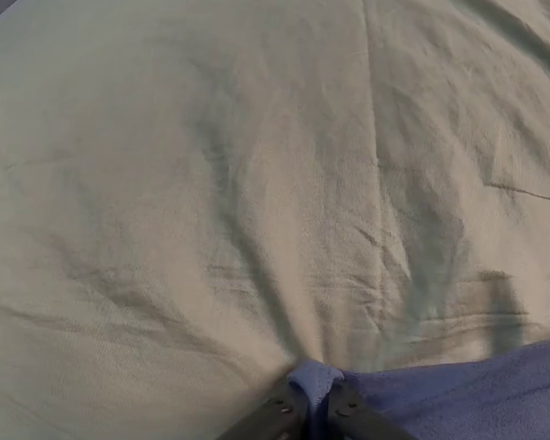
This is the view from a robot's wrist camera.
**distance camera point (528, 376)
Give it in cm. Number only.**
7.7

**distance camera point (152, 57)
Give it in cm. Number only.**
18.3

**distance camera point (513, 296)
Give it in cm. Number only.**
8.8

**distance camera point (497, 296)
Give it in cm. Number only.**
8.9

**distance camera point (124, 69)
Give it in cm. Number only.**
18.4

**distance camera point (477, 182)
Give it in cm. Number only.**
10.9

